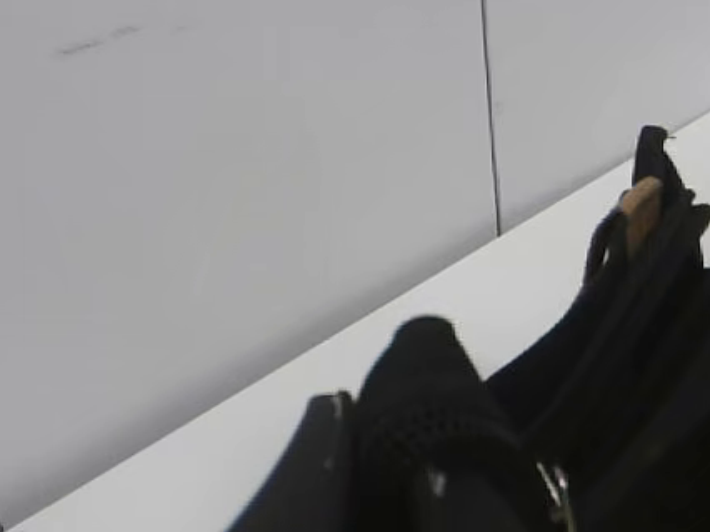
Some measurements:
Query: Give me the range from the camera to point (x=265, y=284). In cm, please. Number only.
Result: 53
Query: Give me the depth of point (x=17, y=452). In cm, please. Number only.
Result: 46
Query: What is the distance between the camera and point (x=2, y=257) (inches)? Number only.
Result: 16
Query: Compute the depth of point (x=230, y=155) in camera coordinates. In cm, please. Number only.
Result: 48
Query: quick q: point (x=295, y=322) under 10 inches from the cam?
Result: no
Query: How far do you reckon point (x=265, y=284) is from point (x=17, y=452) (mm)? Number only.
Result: 171
